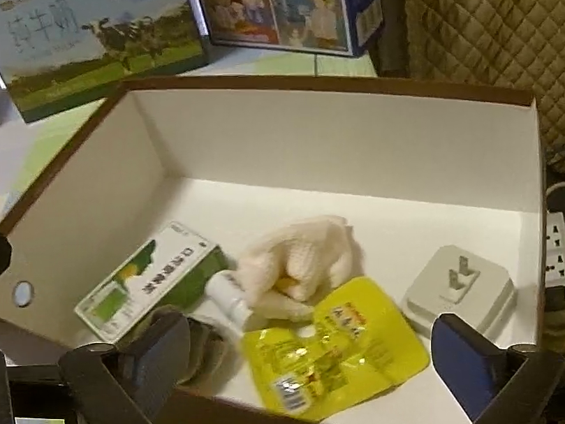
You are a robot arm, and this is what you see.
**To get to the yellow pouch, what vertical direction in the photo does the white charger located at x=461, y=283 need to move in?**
down

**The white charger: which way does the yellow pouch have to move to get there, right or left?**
right

